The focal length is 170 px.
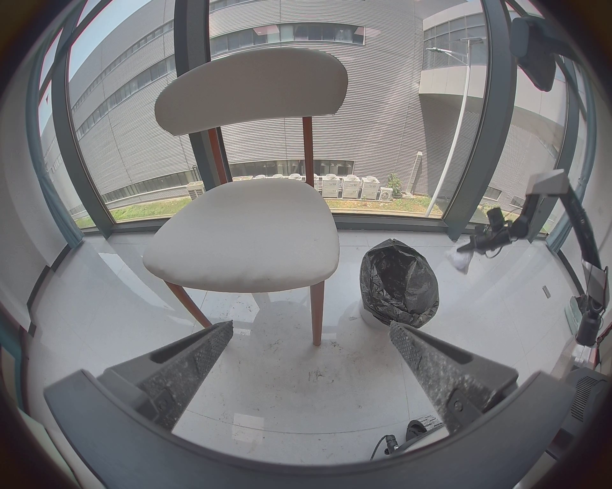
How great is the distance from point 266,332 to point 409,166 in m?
1.063

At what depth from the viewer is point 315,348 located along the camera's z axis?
519mm

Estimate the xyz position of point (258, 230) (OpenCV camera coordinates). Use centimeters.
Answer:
(-9.0, -2.8, 30.5)

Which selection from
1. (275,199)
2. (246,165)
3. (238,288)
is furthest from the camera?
(246,165)

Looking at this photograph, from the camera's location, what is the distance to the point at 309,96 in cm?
27.8

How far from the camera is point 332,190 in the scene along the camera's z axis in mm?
908

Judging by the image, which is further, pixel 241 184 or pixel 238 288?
pixel 241 184

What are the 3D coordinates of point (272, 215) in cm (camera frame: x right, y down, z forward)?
(-7.2, -6.1, 33.8)

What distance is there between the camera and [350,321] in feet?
1.929

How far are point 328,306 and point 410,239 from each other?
26.71 inches

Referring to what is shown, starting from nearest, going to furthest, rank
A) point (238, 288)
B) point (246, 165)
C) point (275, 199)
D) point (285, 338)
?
point (238, 288), point (275, 199), point (285, 338), point (246, 165)

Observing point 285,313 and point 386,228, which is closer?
point 285,313

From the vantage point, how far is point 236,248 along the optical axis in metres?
0.270

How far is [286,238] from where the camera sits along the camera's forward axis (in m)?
0.292

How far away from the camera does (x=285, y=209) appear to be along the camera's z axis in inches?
13.97

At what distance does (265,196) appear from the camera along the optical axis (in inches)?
15.45

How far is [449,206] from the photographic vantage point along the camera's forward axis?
900mm

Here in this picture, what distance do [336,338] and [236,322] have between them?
0.387 m

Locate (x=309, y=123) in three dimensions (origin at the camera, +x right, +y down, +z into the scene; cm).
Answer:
(0.9, -34.3, 40.4)

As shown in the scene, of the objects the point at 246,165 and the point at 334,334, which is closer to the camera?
the point at 334,334

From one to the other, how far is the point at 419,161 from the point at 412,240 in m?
0.470

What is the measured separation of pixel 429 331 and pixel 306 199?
27.48 inches

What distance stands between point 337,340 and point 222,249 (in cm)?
50.0
